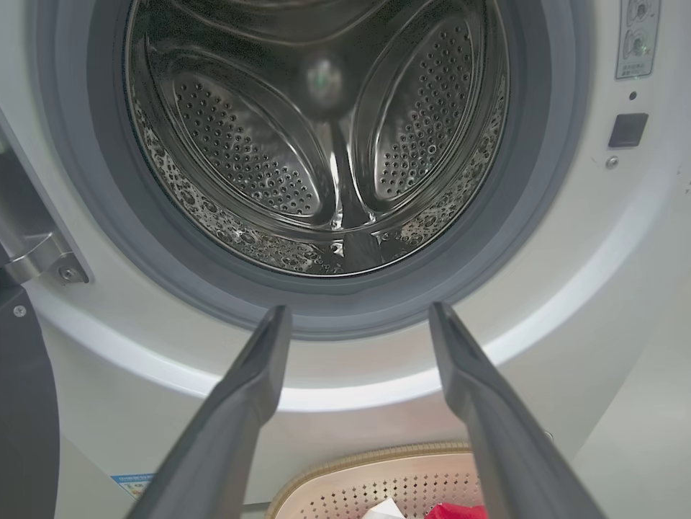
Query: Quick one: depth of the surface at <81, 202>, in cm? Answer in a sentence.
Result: The surface at <81, 202> sits about 22.1 cm away.
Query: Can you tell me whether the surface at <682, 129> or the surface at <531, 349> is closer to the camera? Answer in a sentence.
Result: The surface at <682, 129> sits closer.
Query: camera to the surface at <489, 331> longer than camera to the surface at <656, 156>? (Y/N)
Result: Y
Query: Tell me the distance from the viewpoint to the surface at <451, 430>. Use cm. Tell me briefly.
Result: Roughly 36.0 cm.
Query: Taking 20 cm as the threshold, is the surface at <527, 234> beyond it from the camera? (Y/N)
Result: Y
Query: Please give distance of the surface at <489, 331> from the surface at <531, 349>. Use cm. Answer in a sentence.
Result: It comes to 3.7 cm.
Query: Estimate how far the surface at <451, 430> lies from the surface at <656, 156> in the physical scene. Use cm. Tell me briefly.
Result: roughly 29.6 cm
